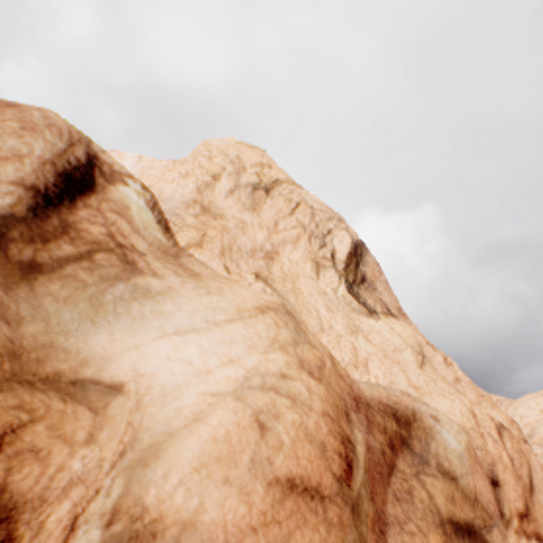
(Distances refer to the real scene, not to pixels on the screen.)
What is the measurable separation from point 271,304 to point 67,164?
11.6 ft

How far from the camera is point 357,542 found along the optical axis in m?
6.77

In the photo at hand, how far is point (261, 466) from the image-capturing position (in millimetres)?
6892

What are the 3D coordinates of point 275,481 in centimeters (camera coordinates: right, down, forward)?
(5, 241, 684)

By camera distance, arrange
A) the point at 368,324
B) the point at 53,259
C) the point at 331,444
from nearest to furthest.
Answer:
the point at 331,444, the point at 53,259, the point at 368,324

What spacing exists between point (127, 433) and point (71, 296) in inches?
85.0

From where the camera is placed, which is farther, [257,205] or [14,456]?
[257,205]

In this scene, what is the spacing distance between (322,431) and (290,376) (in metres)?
0.80

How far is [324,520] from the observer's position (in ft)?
22.2

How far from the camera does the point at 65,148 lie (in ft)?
32.6

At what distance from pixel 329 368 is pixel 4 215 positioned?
452cm

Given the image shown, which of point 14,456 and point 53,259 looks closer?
point 14,456

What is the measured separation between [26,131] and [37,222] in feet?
5.25

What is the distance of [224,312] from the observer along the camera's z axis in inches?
340

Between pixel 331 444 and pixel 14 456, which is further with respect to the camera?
pixel 331 444

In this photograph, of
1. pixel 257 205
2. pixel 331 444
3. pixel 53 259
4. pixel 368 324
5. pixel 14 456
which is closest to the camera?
pixel 14 456

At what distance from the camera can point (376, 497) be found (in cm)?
791

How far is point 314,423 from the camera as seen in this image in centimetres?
750

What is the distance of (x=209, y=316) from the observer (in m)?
8.54

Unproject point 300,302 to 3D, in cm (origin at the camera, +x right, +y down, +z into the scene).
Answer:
(78, 85, 1539)

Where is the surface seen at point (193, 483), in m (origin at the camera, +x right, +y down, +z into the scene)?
(-0.83, 2.32, 6.61)

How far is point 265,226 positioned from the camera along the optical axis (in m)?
17.6

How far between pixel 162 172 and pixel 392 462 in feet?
44.2
